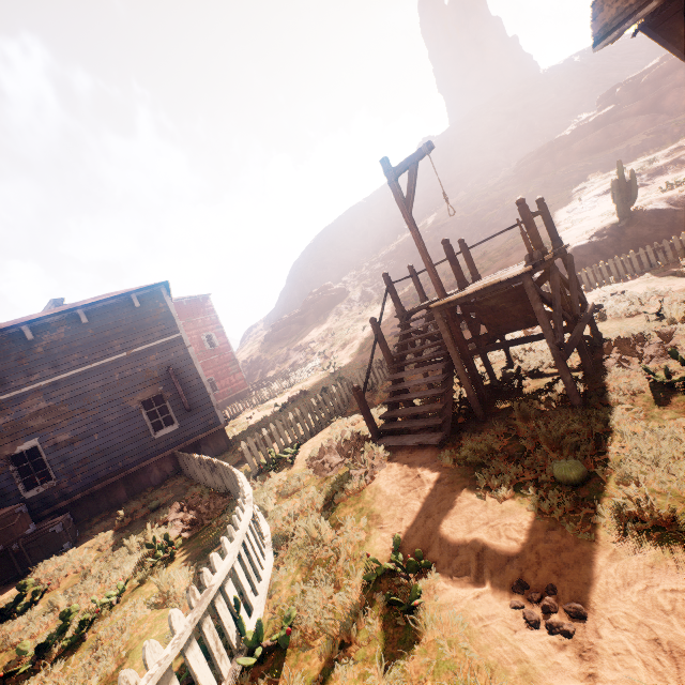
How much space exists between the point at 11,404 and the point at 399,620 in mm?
14207

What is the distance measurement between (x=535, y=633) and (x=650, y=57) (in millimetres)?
81378

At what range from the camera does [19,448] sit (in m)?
11.3

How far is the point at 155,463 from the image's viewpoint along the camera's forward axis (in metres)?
12.9

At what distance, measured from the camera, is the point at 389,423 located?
7367 mm

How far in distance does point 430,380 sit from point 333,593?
161 inches

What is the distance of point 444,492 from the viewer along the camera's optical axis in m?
4.79

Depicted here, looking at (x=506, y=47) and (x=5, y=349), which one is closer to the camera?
(x=5, y=349)

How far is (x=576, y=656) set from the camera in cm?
236

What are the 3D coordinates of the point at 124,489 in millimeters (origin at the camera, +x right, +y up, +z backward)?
(-7905, -5341, -12430)

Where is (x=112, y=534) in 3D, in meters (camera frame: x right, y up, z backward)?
(-6.48, -5.42, -9.66)

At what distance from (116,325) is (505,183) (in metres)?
48.0

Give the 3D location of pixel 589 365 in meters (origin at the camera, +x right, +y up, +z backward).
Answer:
(4.62, -0.43, -6.41)

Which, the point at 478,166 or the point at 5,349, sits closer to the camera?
the point at 5,349

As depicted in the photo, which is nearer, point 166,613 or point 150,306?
point 166,613

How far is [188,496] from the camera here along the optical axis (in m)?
10.1

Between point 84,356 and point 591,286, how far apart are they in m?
20.8

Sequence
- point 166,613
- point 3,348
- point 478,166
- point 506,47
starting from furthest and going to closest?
point 506,47, point 478,166, point 3,348, point 166,613

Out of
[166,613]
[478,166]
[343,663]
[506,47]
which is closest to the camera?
[343,663]

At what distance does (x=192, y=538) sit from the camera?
23.4ft

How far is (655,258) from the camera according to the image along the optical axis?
14250 mm

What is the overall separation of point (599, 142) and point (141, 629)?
1815 inches

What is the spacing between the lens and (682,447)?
12.0 ft
